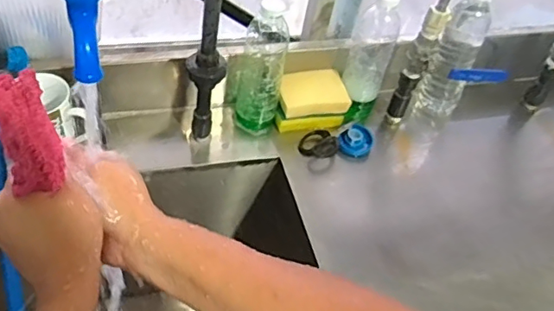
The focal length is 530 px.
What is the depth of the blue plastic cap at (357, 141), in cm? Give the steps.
Opposite edges: (355, 123), (355, 159)
Physical size ≈ 5.4 cm
Size in the image = 159 − 123 = 36 px
Distance from the camera = focal length × physical size ÷ size in the image = 530 × 5.4 ÷ 36 = 79.5 cm
